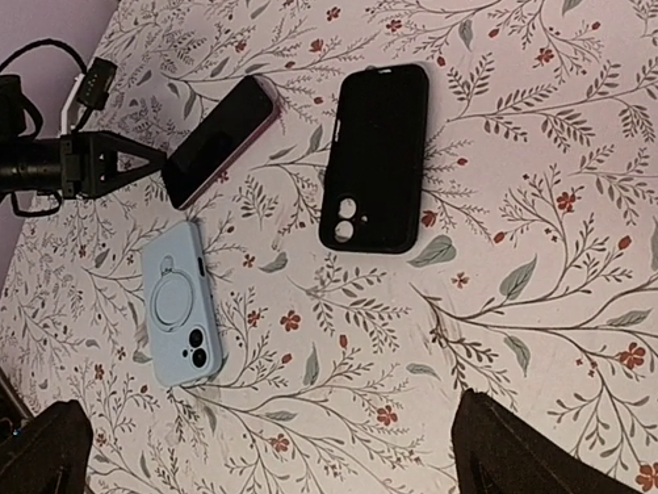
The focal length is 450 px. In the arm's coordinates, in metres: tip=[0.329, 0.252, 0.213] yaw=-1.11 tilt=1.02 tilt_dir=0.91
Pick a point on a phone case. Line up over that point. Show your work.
Phone case: at (177, 294)
Spot straight below the gripper: (460, 391)
Gap right in the image ≈ -0.235 m
Gap up in the image ≈ 0.098 m
Image right, in the arm's axes = (cos(yaw), sin(yaw)) = (cos(-1.11), sin(-1.11)) = (0.445, -0.896)
Image up, in the arm's axes = (-sin(yaw), cos(yaw)) = (0.896, 0.445)
Move = gap right × image right + gap up × image up = -0.235 × (0.445, -0.896) + 0.098 × (0.896, 0.445) = (-0.017, 0.254) m
Goal = tip + move = (0.329, 0.252) + (-0.017, 0.254) = (0.312, 0.506) m
Distance to move = √((-0.017)² + 0.254²) = 0.255 m
Already lined up (within 0.02 m)? 0.255 ≥ 0.02, so no
